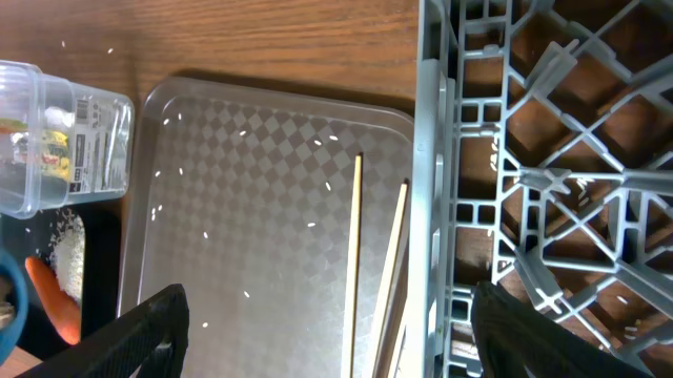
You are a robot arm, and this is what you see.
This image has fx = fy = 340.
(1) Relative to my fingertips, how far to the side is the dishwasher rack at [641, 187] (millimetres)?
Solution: right by 170
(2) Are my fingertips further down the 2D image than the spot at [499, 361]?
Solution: no
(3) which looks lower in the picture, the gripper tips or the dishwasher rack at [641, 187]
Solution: the gripper tips
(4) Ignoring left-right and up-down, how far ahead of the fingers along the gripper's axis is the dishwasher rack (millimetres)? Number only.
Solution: 100
